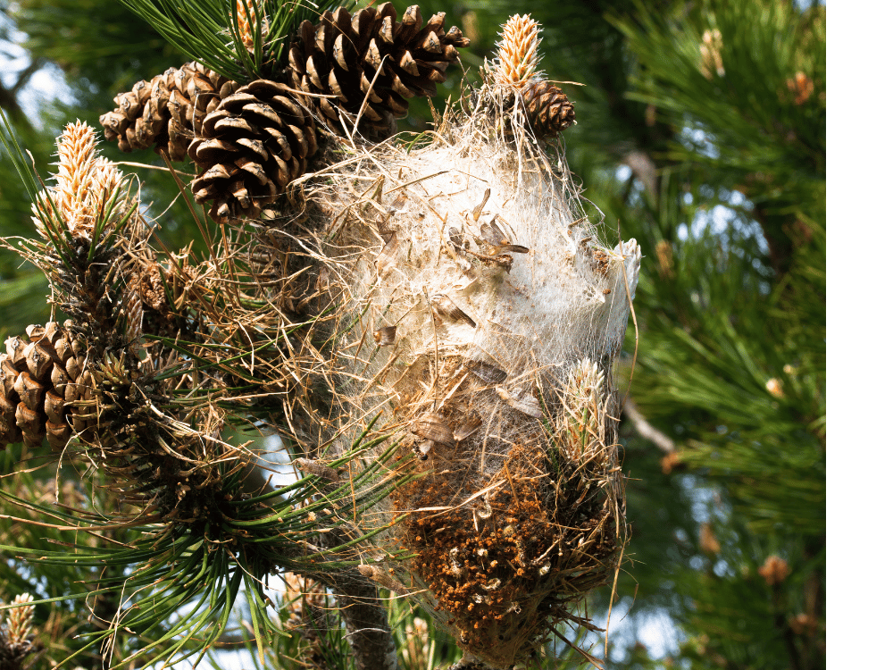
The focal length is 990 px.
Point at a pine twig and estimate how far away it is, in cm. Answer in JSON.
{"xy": [647, 428], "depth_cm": 75.3}
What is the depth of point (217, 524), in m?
0.349
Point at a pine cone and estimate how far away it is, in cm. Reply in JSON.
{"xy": [251, 149], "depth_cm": 34.0}
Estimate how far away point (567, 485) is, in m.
0.339
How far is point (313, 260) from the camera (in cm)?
36.7
